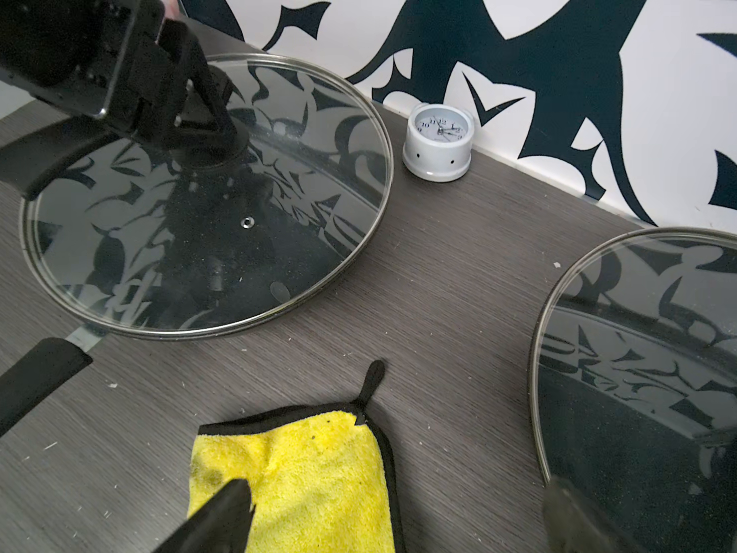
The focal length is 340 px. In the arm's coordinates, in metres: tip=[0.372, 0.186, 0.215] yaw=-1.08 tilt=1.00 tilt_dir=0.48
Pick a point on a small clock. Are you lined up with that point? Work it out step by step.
Small clock: pixel (438, 144)
Where the gripper would land if lowered vertically: (407, 509)
Gap right in the image: about 0.031 m
Gap up in the image: about 0.335 m
Image right, in the arm's axes = (cos(yaw), sin(yaw)) = (cos(-1.08), sin(-1.08)) = (0.471, -0.882)
Image up, in the arm's axes = (-sin(yaw), cos(yaw)) = (0.882, 0.471)
Move = gap right * image right + gap up * image up = 0.031 * (0.471, -0.882) + 0.335 * (0.882, 0.471) = (0.310, 0.130) m
Goal = tip + move = (0.372, 0.186) + (0.310, 0.130) = (0.682, 0.316) m
Length of the move = sqrt(0.310^2 + 0.130^2) = 0.336 m
Lined up (within 0.02 m)? 0.336 >= 0.02, so no
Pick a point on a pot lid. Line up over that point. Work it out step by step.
Pot lid: pixel (164, 251)
Where the gripper would land if lowered vertically: (407, 509)
Gap right in the image: about -0.196 m
Gap up in the image: about 0.162 m
Image right, in the arm's axes = (cos(yaw), sin(yaw)) = (cos(-1.08), sin(-1.08)) = (0.471, -0.882)
Image up, in the arm's axes = (-sin(yaw), cos(yaw)) = (0.882, 0.471)
Move = gap right * image right + gap up * image up = -0.196 * (0.471, -0.882) + 0.162 * (0.882, 0.471) = (0.051, 0.249) m
Goal = tip + move = (0.372, 0.186) + (0.051, 0.249) = (0.423, 0.435) m
Length of the move = sqrt(0.051^2 + 0.249^2) = 0.254 m
Lined up before the move (within 0.02 m)? 0.254 >= 0.02, so no
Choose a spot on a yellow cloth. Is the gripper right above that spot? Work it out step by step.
Yellow cloth: pixel (321, 551)
Where the gripper would land if lowered vertically: (407, 509)
Gap right in the image: about -0.058 m
Gap up in the image: about -0.024 m
Image right, in the arm's axes = (cos(yaw), sin(yaw)) = (cos(-1.08), sin(-1.08)) = (0.471, -0.882)
Image up, in the arm's axes = (-sin(yaw), cos(yaw)) = (0.882, 0.471)
Move = gap right * image right + gap up * image up = -0.058 * (0.471, -0.882) + (-0.024) * (0.882, 0.471) = (-0.048, 0.040) m
Goal = tip + move = (0.372, 0.186) + (-0.048, 0.040) = (0.324, 0.226) m
Length of the move = sqrt((-0.048)^2 + 0.040^2) = 0.062 m
Lined up (within 0.02 m)? 0.062 >= 0.02, so no
